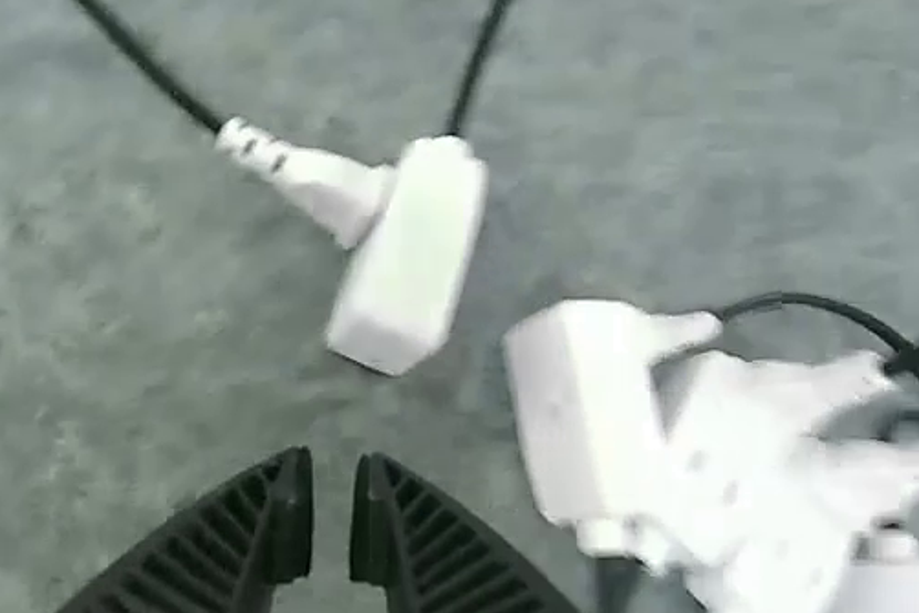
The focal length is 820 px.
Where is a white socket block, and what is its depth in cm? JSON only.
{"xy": [398, 301], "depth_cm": 17.3}
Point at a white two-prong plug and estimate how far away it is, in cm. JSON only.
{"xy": [414, 209], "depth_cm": 17.4}
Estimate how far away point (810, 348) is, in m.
0.248
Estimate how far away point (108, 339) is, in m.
0.176
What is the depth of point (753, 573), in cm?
20.1
